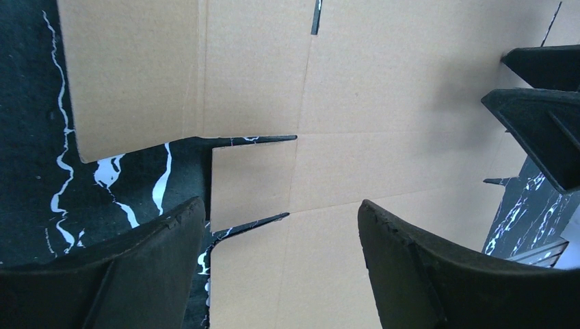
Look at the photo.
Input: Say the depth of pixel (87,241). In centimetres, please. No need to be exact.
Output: roughly 16cm
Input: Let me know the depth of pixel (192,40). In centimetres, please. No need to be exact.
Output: roughly 14cm
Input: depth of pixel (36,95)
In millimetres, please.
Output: roughly 123mm
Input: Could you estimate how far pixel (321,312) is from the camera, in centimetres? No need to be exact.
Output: roughly 29cm
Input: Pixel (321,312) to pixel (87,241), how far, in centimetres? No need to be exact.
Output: roughly 22cm
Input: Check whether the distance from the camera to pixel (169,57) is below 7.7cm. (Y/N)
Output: N
